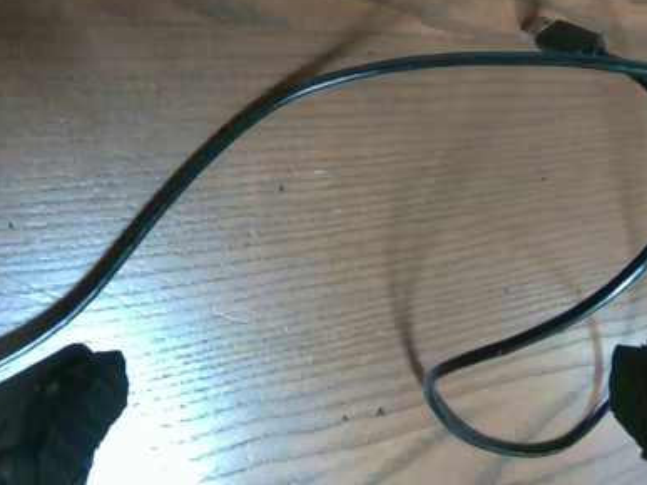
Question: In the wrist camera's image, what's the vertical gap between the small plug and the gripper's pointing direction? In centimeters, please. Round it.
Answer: 3 up

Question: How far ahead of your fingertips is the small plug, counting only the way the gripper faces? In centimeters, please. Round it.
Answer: 16

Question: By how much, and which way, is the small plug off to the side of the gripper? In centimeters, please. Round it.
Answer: 8 right

